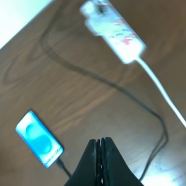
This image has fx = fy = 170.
- camera depth of point (144, 63): 42.5 centimeters
- point (50, 20) → the phone at (39, 139) length: 36.1 centimeters
- closest to lens, point (50, 20) or point (118, 110): Point (118, 110)
- point (102, 8) camera distance: 41.3 centimeters
- point (5, 157) depth estimate: 51.4 centimeters
- the phone at (39, 139) farther than point (155, 171) by: 8.1 centimeters
- point (51, 32) depth (from camera): 51.4 centimeters
- point (118, 110) distance from point (102, 8): 26.1 centimeters
